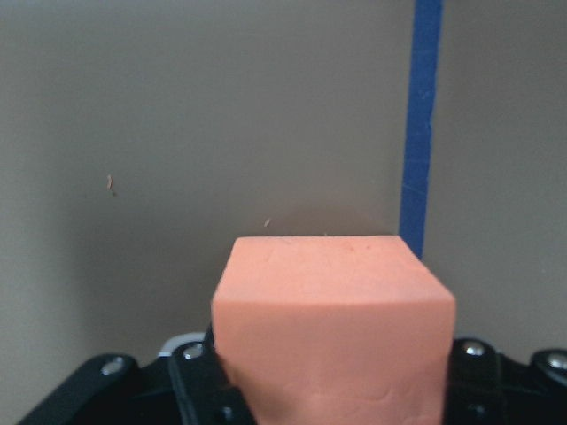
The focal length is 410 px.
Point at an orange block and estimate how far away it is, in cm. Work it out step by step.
Pixel: (333, 325)
Endpoints: (213, 330), (452, 330)
Span in pixels = 452 - 213 = 239 px
True span ≈ 6.2 cm
Distance = focal length * true span / span in pixels = 410 * 6.2 / 239 = 10.6 cm
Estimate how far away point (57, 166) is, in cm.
15.6
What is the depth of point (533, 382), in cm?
10.1
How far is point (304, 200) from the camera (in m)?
0.16
